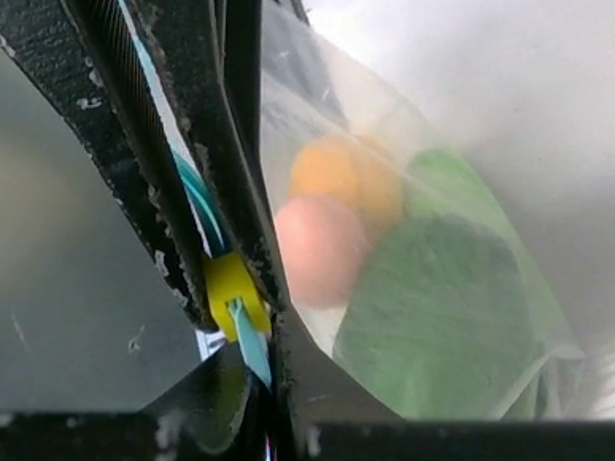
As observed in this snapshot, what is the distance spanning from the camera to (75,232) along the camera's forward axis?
536mm

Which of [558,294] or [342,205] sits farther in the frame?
[342,205]

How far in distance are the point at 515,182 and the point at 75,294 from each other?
1.178 feet

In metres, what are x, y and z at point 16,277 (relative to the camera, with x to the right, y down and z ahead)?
(-0.268, 0.043, 0.555)

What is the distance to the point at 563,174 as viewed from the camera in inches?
14.18

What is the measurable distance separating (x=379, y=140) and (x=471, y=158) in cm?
6.2

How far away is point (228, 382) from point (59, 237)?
0.496 metres

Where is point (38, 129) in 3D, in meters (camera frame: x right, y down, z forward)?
(-0.265, -0.099, 0.600)

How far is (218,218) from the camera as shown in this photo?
12.1cm

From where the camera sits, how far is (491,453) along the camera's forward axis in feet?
0.108

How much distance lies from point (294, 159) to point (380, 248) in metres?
0.090

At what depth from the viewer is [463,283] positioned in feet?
1.196

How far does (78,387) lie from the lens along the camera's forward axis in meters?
0.485

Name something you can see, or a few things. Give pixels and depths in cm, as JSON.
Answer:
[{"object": "food", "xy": [440, 306], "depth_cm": 36.6}, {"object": "slider", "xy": [231, 294], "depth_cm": 12.9}]

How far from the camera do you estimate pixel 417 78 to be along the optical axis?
0.421m

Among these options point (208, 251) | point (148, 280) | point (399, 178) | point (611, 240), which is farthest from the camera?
point (148, 280)

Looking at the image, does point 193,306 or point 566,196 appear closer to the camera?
point 193,306

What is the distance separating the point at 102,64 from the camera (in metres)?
0.099
